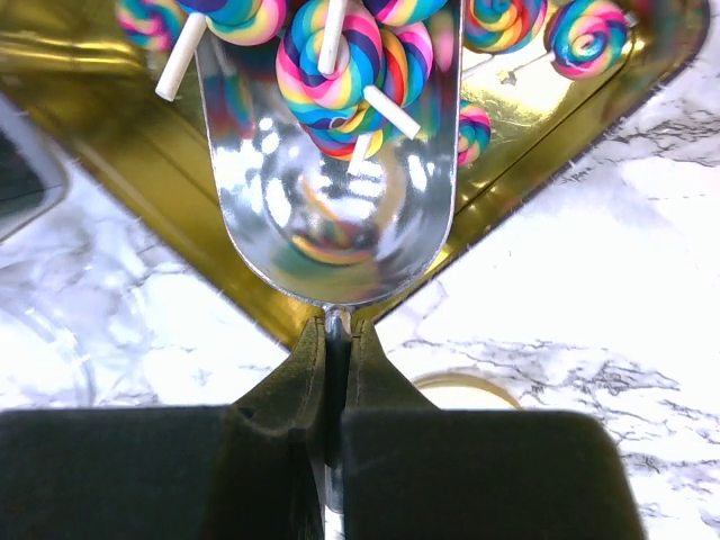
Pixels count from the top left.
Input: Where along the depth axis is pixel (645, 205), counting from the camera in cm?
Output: Maybe 18.6 cm.
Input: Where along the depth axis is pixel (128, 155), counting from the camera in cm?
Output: Maybe 17.5 cm.
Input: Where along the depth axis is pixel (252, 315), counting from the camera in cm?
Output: Maybe 17.2 cm.
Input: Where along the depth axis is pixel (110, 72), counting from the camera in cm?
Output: Maybe 18.7 cm.
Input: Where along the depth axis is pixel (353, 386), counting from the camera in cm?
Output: Maybe 8.8 cm.
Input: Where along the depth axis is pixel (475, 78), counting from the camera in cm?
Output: Maybe 17.7 cm.
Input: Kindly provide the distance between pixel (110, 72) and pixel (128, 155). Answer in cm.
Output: They're about 4.3 cm apart.
